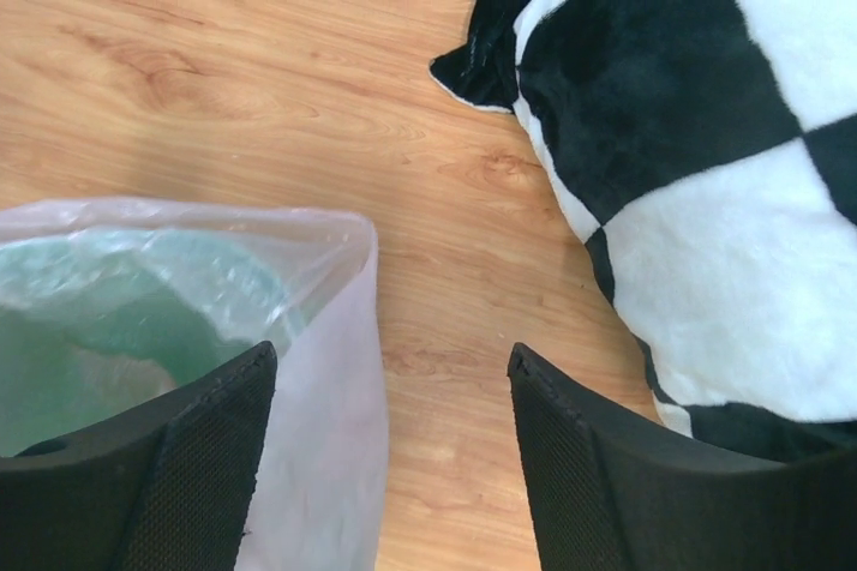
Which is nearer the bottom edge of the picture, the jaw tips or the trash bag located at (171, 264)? the jaw tips
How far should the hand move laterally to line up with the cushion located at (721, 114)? 17.0 centimetres right
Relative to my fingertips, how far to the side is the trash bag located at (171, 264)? 8.3 centimetres left
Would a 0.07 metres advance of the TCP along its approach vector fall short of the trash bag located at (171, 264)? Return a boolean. false
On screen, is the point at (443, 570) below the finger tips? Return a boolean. true
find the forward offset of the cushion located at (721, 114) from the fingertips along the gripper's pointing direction 16.4 centimetres
